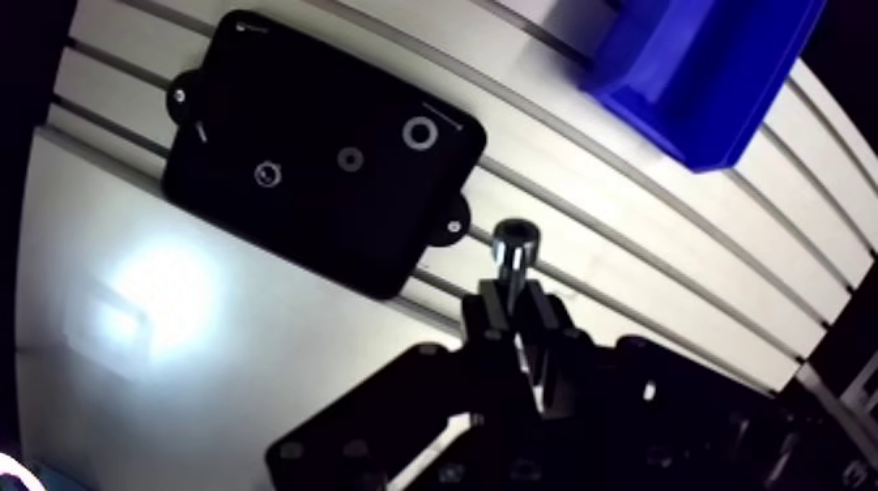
Q: In this image, is the small washer seen at (418, 122) narrower than 40 millimetres? (yes/no)
A: Yes
Q: Depth to the small washer seen at (418, 122), please. Answer in mm. Roughly is fine. Write numbers in words.
A: Three hundred thirty-two millimetres
